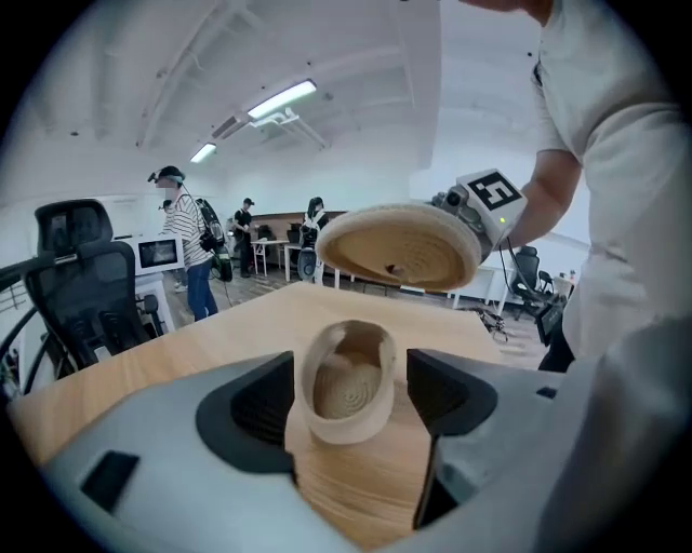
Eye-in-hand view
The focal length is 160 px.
<question>Nearer to camera: the spot at 348,315, or the worktop seen at 215,335? Reply in plain English.</question>
<answer>It's the worktop seen at 215,335.</answer>
<question>Between the spot at 393,184 and the spot at 420,207, which is at greater depth? Reply in plain English.</question>
<answer>That would be the spot at 393,184.</answer>
<question>Less than 20 ft from the camera: is that where the spot at 270,285 is?</question>
<answer>Yes</answer>
<question>Camera-to-spot at 302,125 range? Answer in feet. Reply in plain English.</question>
<answer>6.8 ft from the camera.</answer>
<question>What is the depth value of the spot at 223,294? Answer in feet. Reply in plain English.</question>
<answer>The depth is 7.5 ft.</answer>
<question>what depth is the spot at 334,285 at
Answer in feet. Reply in plain English.</question>
<answer>I'd estimate 9.8 ft.</answer>
